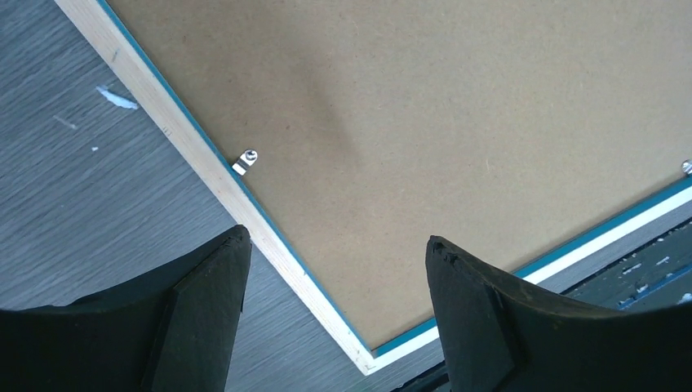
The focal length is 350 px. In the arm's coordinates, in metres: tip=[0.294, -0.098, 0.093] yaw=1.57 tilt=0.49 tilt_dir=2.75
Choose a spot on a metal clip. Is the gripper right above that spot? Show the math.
Metal clip: at (246, 159)
Going straight down, the gripper lands at: (314, 172)
Offset right in the image ≈ -0.041 m
Offset up in the image ≈ 0.012 m
Image right, in the arm's axes = (cos(yaw), sin(yaw)) = (cos(1.57), sin(1.57)) = (0.001, 1.000)
Image up, in the arm's axes = (-sin(yaw), cos(yaw)) = (-1.000, 0.001)
Move = offset right × image right + offset up × image up = -0.041 × (0.001, 1.000) + 0.012 × (-1.000, 0.001) = (-0.012, -0.041) m
Goal = tip + move = (0.294, -0.098) + (-0.012, -0.041) = (0.282, -0.139) m
Distance to move = √((-0.012)² + (-0.041)²) = 0.043 m
Lined up (within 0.02 m)? 0.043 ≥ 0.02, so no
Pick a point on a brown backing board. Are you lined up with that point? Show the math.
Brown backing board: at (512, 101)
Going straight down, the gripper lands at: (314, 172)
Offset right in the image ≈ 0.131 m
Offset up in the image ≈ 0.040 m
Image right, in the arm's axes = (cos(yaw), sin(yaw)) = (cos(1.57), sin(1.57)) = (0.001, 1.000)
Image up, in the arm's axes = (-sin(yaw), cos(yaw)) = (-1.000, 0.001)
Move = offset right × image right + offset up × image up = 0.131 × (0.001, 1.000) + 0.040 × (-1.000, 0.001) = (-0.040, 0.131) m
Goal = tip + move = (0.294, -0.098) + (-0.040, 0.131) = (0.254, 0.033) m
Distance to move = √((-0.040)² + 0.131²) = 0.137 m
Lined up (within 0.02 m)? 0.137 ≥ 0.02, so no
